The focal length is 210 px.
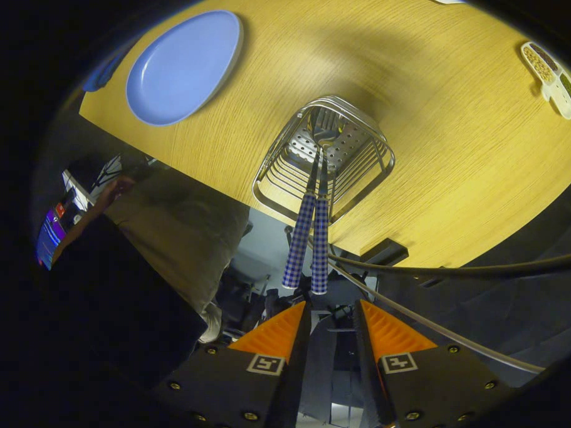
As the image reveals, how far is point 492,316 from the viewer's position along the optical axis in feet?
1.04

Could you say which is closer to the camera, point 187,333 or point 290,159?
point 290,159

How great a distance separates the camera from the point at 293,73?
166 mm

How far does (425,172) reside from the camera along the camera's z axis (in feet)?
0.67

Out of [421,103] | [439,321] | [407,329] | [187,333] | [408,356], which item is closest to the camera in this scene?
[408,356]

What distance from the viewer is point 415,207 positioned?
24.3 centimetres

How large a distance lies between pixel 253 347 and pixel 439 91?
0.28m

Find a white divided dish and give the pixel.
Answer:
(553, 78)

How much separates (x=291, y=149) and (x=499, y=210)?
337 mm

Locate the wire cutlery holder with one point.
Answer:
[349, 144]

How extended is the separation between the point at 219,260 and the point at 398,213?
17.82 inches

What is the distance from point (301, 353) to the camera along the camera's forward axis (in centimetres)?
7.7

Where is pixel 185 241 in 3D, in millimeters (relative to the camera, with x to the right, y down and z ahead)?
(-234, 67, 432)

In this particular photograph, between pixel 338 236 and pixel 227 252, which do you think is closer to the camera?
pixel 338 236

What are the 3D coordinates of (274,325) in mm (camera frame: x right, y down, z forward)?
(-10, 74, 105)

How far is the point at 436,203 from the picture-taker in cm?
22.9

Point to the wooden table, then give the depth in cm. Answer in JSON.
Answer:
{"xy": [461, 165], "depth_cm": 17.7}

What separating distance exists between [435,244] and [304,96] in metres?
0.33

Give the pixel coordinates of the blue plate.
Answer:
[182, 68]

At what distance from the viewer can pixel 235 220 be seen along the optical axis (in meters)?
0.64

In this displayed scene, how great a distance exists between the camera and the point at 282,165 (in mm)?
255
